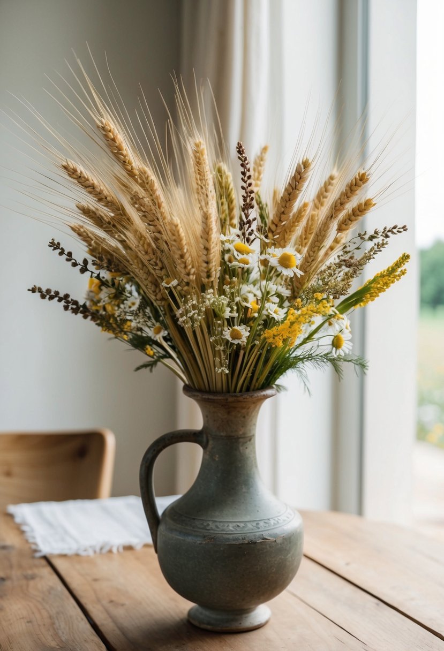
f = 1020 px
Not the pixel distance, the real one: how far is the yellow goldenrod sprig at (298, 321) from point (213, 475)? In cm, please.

~18.6 cm.

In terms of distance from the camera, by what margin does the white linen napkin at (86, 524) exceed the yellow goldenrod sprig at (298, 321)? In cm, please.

~40.8 cm.

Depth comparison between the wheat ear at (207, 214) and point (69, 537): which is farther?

Point (69, 537).

